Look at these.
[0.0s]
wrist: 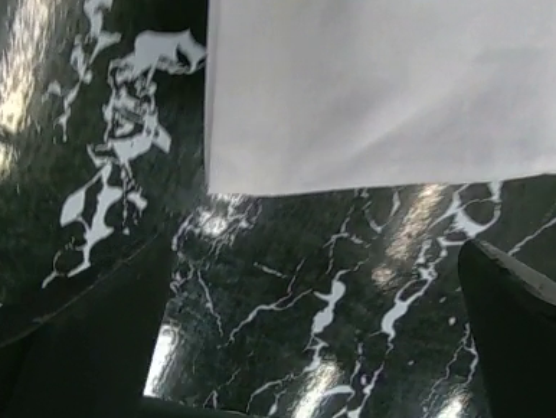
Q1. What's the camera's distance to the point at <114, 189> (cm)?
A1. 21.1 centimetres

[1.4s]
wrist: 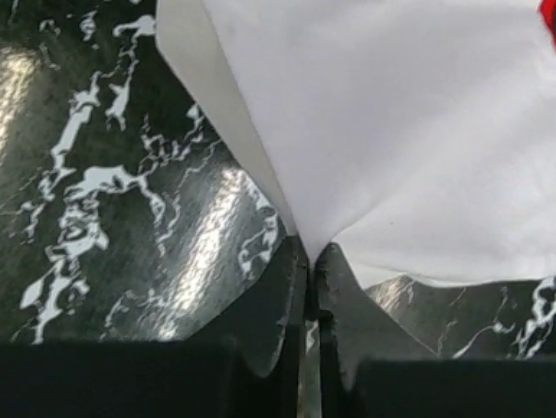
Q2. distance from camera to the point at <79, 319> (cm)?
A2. 30.1 centimetres

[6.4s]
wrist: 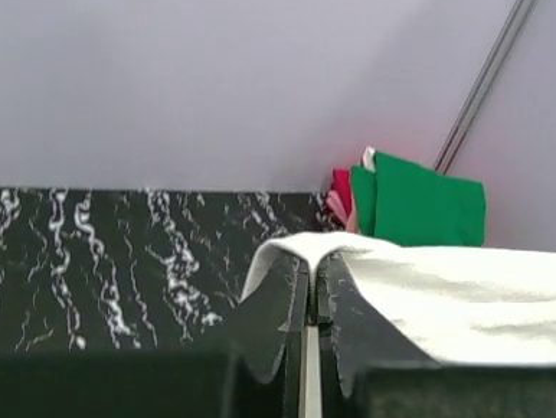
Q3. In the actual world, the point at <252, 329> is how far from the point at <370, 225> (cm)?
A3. 92.0 centimetres

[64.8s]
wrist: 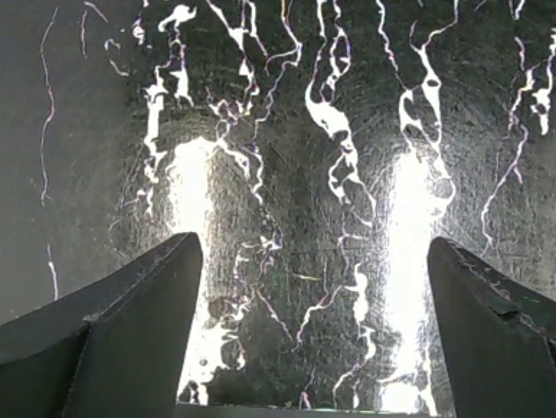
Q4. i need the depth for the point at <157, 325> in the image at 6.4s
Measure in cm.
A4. 80.1 centimetres

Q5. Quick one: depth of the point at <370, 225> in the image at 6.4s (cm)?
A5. 99.2 centimetres

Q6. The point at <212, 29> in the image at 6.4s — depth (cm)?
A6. 88.8 centimetres

